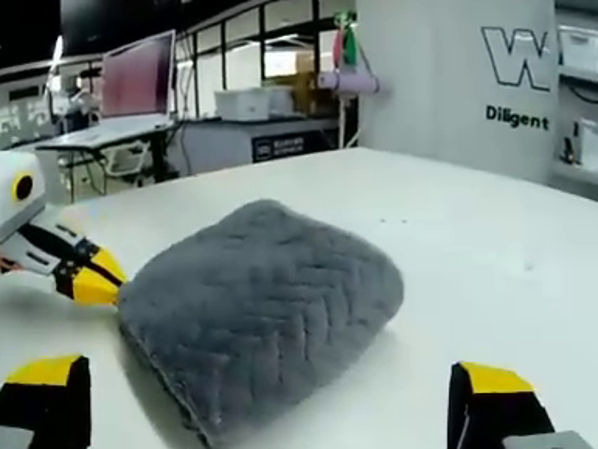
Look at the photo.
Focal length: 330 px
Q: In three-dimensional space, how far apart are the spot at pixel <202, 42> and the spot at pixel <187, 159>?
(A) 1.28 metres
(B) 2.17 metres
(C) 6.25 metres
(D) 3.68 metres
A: D
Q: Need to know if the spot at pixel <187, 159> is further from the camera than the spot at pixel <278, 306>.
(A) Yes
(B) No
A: A
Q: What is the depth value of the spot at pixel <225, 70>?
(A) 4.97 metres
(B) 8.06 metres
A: A
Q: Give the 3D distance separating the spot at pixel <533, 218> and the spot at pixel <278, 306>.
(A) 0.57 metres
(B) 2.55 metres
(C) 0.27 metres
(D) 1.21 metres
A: A
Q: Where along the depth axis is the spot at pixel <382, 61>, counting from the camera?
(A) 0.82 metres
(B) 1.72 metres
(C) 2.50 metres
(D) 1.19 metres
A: C
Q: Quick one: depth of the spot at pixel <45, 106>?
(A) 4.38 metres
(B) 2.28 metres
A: A
